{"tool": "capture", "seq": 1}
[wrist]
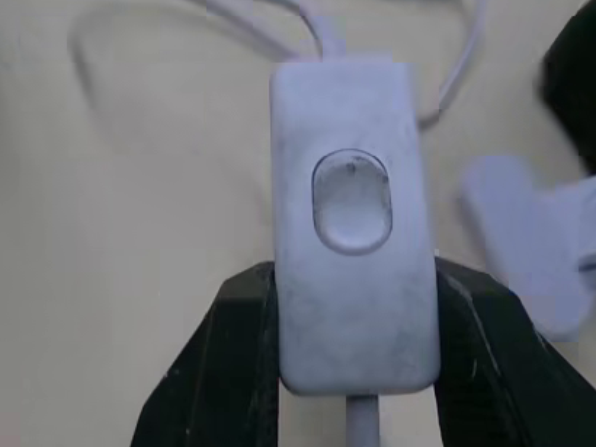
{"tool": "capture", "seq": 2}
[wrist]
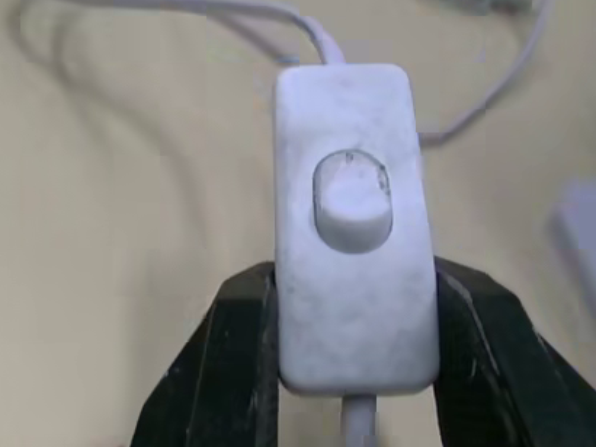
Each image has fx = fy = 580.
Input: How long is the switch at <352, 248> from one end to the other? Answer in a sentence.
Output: The length of the switch at <352, 248> is about 0.6 in.
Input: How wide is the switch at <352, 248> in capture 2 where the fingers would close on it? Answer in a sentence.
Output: The real width of the switch at <352, 248> in capture 2 is roughly 0.4 in.
